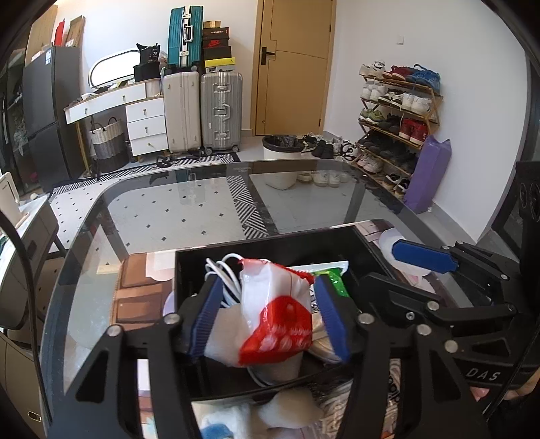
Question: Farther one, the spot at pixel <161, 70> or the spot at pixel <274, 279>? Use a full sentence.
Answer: Between the spot at pixel <161, 70> and the spot at pixel <274, 279>, the object deeper in the scene is the spot at pixel <161, 70>.

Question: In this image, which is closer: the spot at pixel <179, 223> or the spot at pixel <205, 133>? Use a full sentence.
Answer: Of the spot at pixel <179, 223> and the spot at pixel <205, 133>, the camera is closer to the spot at pixel <179, 223>.

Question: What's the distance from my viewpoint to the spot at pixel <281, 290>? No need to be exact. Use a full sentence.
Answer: From the viewpoint of this photo, the spot at pixel <281, 290> is 0.12 m away.

